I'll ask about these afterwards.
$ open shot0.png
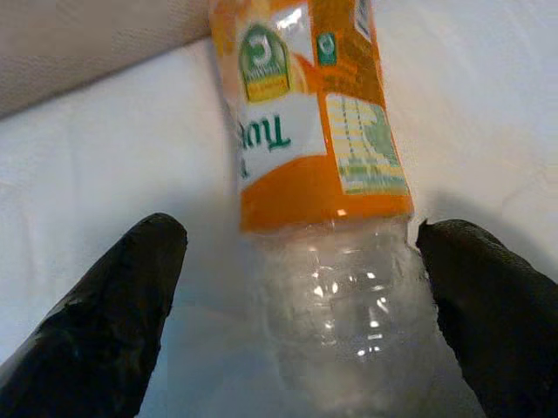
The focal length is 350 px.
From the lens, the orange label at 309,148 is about 9.9 cm away.
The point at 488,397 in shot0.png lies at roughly 7.2 cm from the camera.
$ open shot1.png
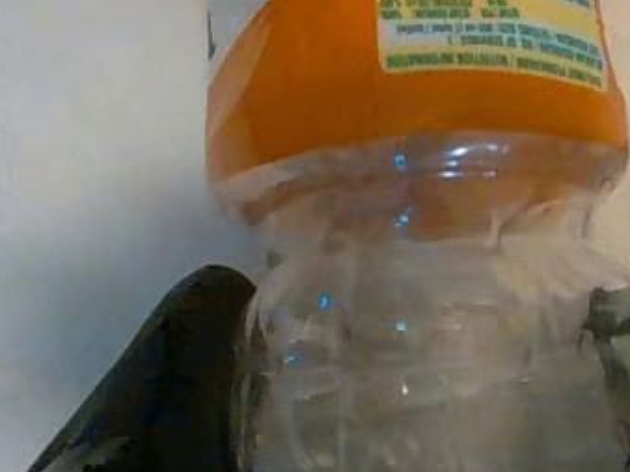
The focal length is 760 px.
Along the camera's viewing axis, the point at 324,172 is 8.0 cm out.
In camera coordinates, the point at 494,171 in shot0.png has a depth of 16.2 cm.
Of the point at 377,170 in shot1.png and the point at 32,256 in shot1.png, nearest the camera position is the point at 377,170 in shot1.png.
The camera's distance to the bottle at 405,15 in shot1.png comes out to 7.7 cm.
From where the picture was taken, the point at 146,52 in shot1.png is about 12.4 cm away.
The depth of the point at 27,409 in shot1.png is 11.4 cm.
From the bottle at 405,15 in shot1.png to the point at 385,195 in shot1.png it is 1.8 cm.
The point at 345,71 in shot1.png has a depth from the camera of 7.6 cm.
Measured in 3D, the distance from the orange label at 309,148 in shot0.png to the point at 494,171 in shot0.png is 11.1 cm.
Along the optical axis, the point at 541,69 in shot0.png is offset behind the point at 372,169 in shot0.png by 8.9 cm.
